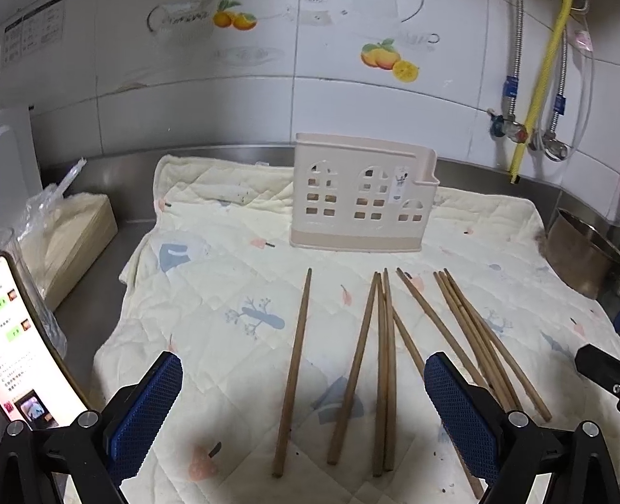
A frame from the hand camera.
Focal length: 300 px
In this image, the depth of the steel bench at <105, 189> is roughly 42.2 centimetres.
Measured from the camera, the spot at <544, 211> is 54.9 centimetres away.
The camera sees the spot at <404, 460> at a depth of 17.3 centimetres.
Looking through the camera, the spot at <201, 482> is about 14.8 centimetres away.
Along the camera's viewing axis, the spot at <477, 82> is 41.8 centimetres out.
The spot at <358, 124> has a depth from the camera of 45.4 centimetres.
